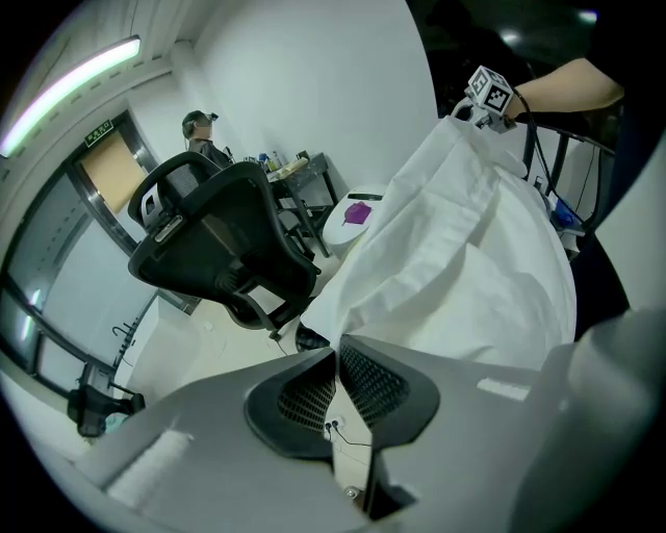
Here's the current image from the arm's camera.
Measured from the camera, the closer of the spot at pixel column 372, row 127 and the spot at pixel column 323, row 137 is the spot at pixel column 372, row 127.
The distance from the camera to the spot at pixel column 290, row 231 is 0.78 m.
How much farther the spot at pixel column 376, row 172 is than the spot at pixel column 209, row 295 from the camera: 0.60 m.
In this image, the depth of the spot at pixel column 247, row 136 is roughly 1.29 m.
